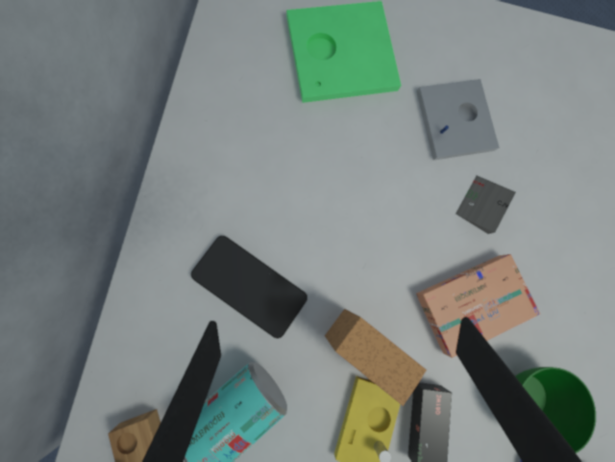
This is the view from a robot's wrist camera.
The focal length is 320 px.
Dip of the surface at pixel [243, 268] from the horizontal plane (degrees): 0
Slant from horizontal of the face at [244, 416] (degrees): 2
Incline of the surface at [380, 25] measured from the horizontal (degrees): 0
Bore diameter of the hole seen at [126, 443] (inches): 1
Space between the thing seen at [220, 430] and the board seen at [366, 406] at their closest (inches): 3
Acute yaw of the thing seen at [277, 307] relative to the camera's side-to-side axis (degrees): 35
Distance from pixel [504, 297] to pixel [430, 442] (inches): 8
